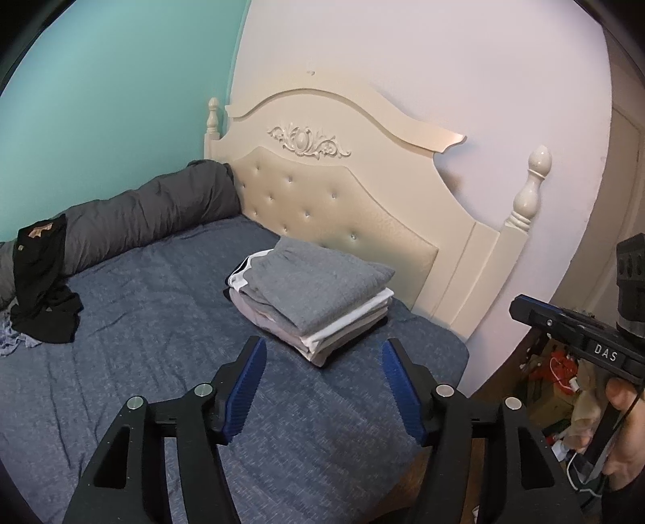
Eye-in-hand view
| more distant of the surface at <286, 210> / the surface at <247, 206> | The surface at <247, 206>. |
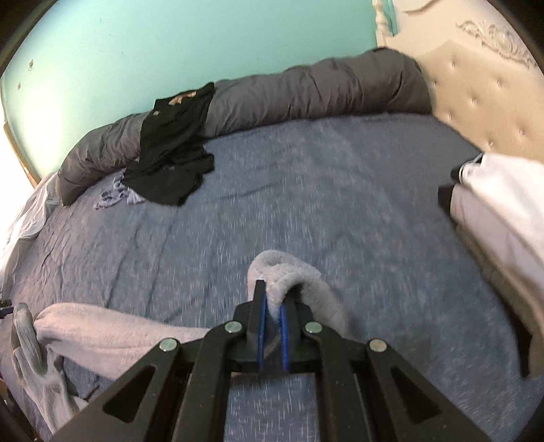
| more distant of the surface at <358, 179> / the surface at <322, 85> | The surface at <322, 85>. |
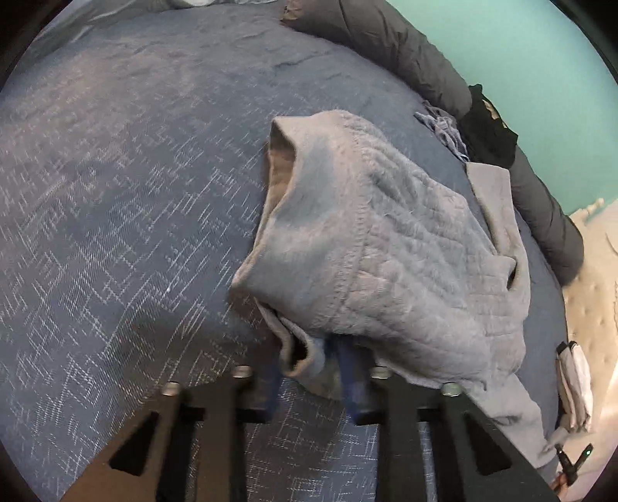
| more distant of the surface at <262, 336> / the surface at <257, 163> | The surface at <257, 163>. |
